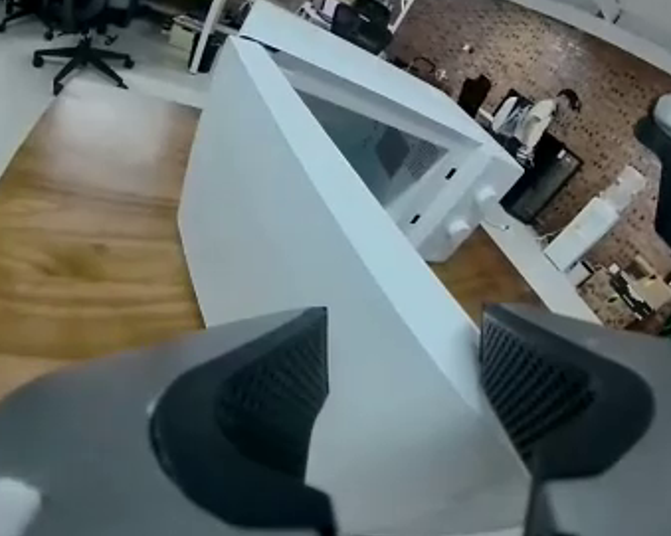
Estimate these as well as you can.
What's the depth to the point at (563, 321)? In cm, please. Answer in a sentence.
The point at (563, 321) lies at roughly 6.7 centimeters from the camera.
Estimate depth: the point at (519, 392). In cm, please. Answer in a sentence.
The z-distance from the camera to the point at (519, 392) is 7.6 centimeters.
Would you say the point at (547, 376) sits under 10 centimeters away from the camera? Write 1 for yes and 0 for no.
1
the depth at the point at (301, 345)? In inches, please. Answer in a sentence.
The point at (301, 345) is at a depth of 3.4 inches.
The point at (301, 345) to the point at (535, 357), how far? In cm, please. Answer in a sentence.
Measured point to point, the point at (301, 345) and the point at (535, 357) are 6.1 centimeters apart.
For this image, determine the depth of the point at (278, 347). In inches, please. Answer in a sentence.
Measured from the camera, the point at (278, 347) is 3.0 inches away.
